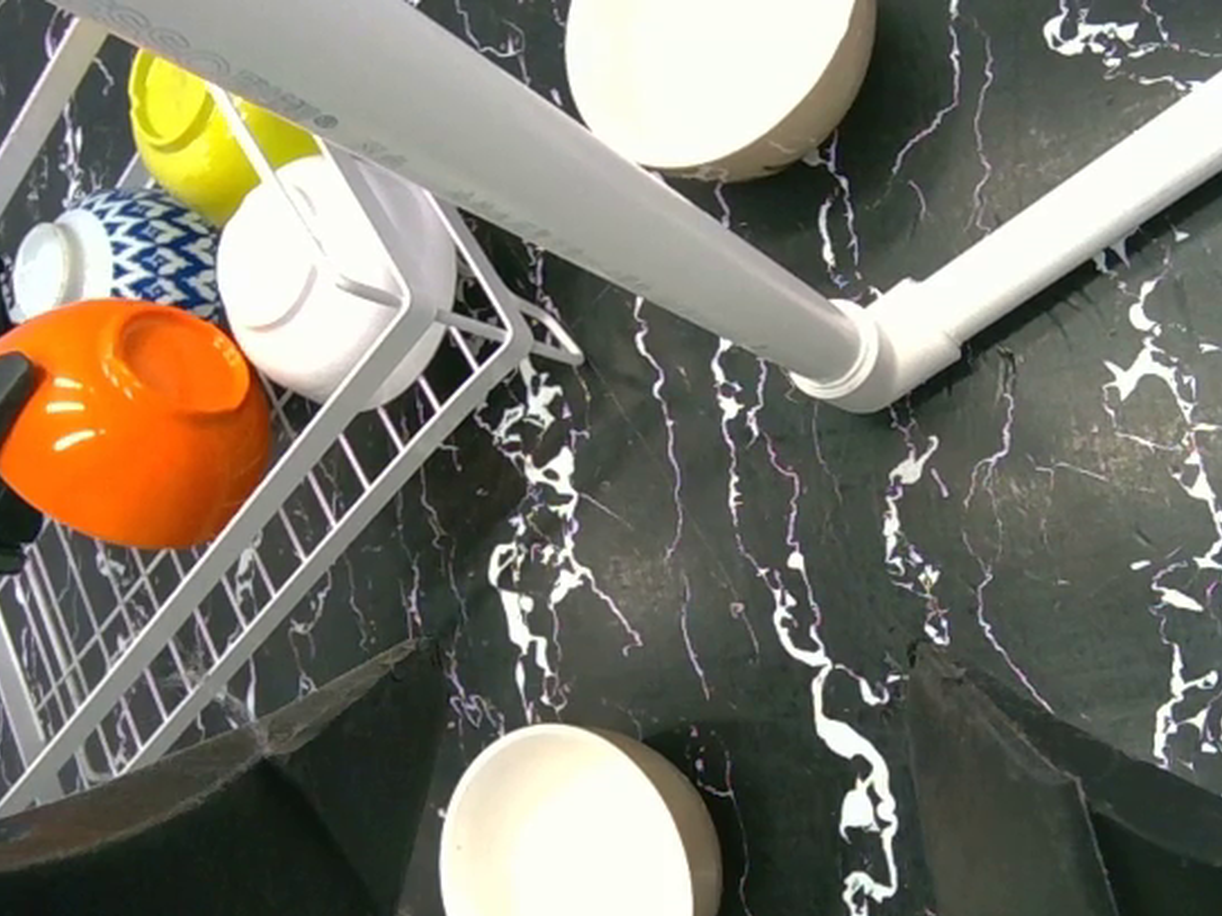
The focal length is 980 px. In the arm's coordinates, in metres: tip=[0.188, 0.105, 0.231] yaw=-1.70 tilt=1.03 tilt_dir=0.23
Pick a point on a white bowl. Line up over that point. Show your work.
White bowl: pixel (714, 79)
Where the gripper would land: (1009, 628)
Gap right in the image ~ -0.084 m
Gap up in the image ~ 0.195 m
Image right, in the arm's axes = (cos(yaw), sin(yaw)) = (cos(-1.70), sin(-1.70)) = (-0.129, -0.992)
Image up, in the arm's axes = (-sin(yaw), cos(yaw)) = (0.992, -0.129)
Move = gap right * image right + gap up * image up = -0.084 * (-0.129, -0.992) + 0.195 * (0.992, -0.129) = (0.204, 0.058) m
Goal = tip + move = (0.188, 0.105) + (0.204, 0.058) = (0.392, 0.163) m
Distance to move = sqrt(0.204**2 + 0.058**2) = 0.212 m
Lined up before the move (within 0.02 m)? 0.212 >= 0.02, so no
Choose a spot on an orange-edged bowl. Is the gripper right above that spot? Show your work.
Orange-edged bowl: pixel (138, 448)
Where the gripper would land: (1009, 628)
Gap right in the image ~ -0.301 m
Gap up in the image ~ 0.073 m
Image right, in the arm's axes = (cos(yaw), sin(yaw)) = (cos(-1.70), sin(-1.70)) = (-0.129, -0.992)
Image up, in the arm's axes = (-sin(yaw), cos(yaw)) = (0.992, -0.129)
Move = gap right * image right + gap up * image up = -0.301 * (-0.129, -0.992) + 0.073 * (0.992, -0.129) = (0.111, 0.289) m
Goal = tip + move = (0.188, 0.105) + (0.111, 0.289) = (0.299, 0.394) m
Distance to move = sqrt(0.111**2 + 0.289**2) = 0.310 m
Lined up (within 0.02 m)? 0.310 >= 0.02, so no
